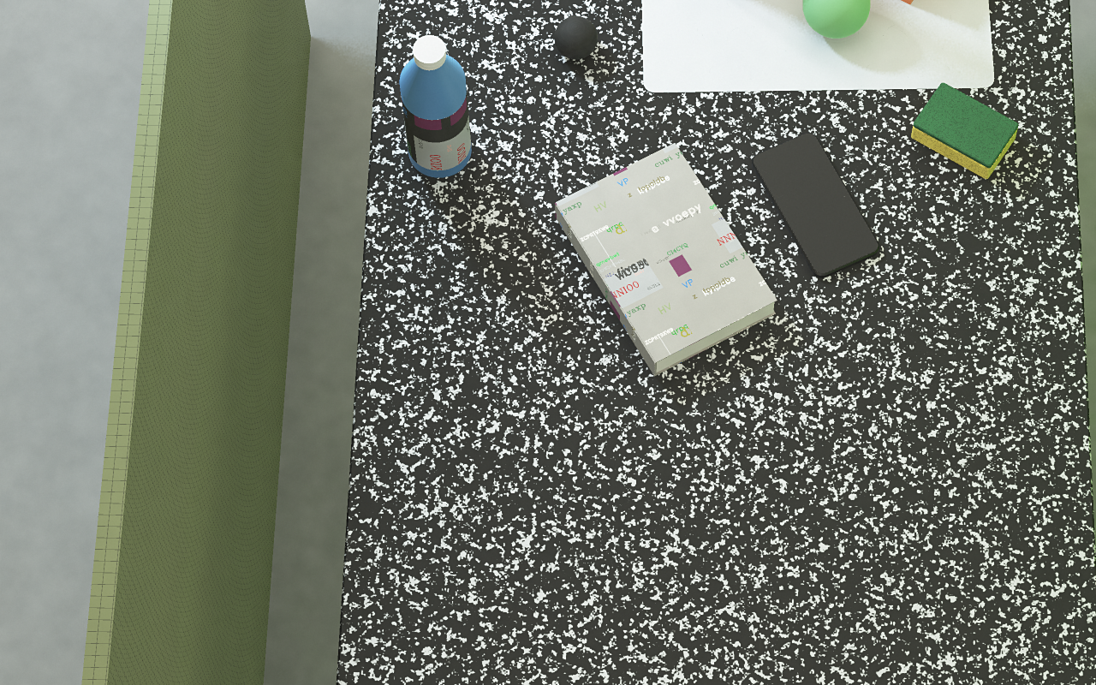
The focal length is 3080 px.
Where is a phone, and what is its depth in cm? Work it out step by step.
Position in the image: (815, 205)
Endpoints: (784, 222), (845, 187)
Span in pixels = √((845 − 784)² + (222 − 187)²) = 70 px
True span ≈ 7.0 cm
Depth = focal length × true span / span in pixels = 3080 × 7.0 / 70 = 308.0 cm
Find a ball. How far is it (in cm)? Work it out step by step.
Position in the image: (575, 38)
Endpoints: (554, 38), (597, 38)
Span in pixels = 597 − 554 = 43 px
True span ≈ 4.2 cm
Depth = focal length × true span / span in pixels = 3080 × 4.2 / 43 = 300.8 cm
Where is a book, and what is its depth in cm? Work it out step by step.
Position in the image: (665, 259)
Endpoints: (613, 174), (718, 342)
Span in pixels = √((718 − 613)² + (342 − 174)²) = 198 px
True span ≈ 19.7 cm
Depth = focal length × true span / span in pixels = 3080 × 19.7 / 198 = 306.4 cm
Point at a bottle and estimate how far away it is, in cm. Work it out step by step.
Position in the image: (435, 110)
Endpoints: (403, 109), (466, 103)
Span in pixels = √((466 − 403)² + (109 − 103)²) = 63 px
True span ≈ 6.0 cm
Depth = focal length × true span / span in pixels = 3080 × 6.0 / 63 = 293.3 cm
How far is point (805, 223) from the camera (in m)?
2.959
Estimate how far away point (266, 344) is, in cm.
338.5
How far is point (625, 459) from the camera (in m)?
2.869
